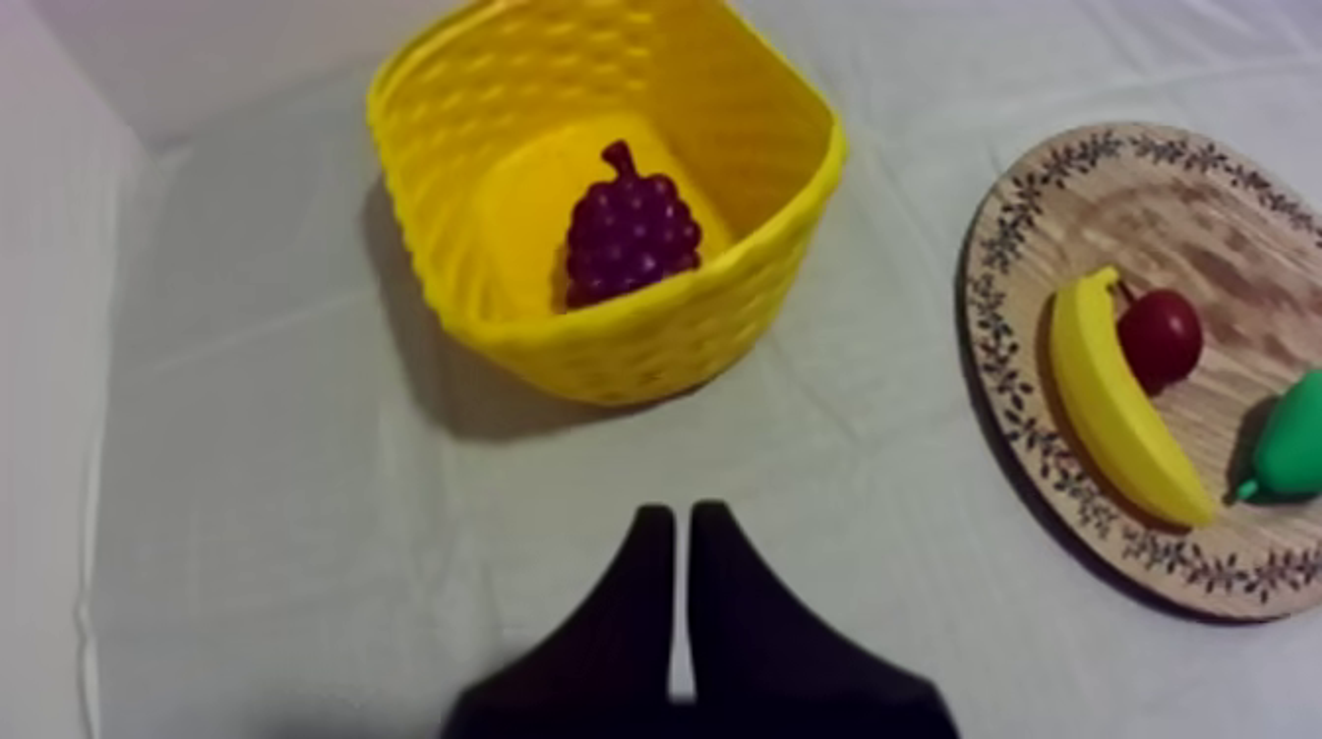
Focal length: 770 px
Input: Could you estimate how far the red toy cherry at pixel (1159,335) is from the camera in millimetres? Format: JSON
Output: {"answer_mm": 324}
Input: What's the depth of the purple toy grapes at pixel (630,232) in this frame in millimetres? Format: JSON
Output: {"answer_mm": 370}
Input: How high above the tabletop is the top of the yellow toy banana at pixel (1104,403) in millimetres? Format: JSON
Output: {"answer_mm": 47}
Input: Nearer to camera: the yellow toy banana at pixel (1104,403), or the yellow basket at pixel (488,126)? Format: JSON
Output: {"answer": "yellow toy banana"}
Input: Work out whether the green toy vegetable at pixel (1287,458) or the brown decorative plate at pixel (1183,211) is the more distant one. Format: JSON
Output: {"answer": "brown decorative plate"}
